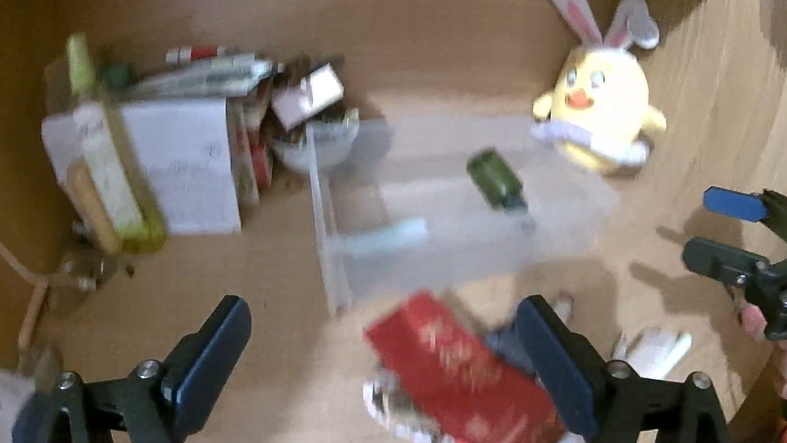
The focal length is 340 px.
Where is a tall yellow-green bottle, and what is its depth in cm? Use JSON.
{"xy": [107, 169], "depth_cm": 21.4}
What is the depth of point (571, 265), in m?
0.28
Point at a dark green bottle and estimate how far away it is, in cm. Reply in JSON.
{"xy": [496, 180], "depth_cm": 31.8}
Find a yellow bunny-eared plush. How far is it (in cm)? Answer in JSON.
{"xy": [597, 120], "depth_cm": 35.2}
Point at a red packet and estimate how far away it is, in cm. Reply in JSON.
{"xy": [466, 387], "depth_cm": 16.6}
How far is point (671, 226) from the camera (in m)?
0.33
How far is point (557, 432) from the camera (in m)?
0.14
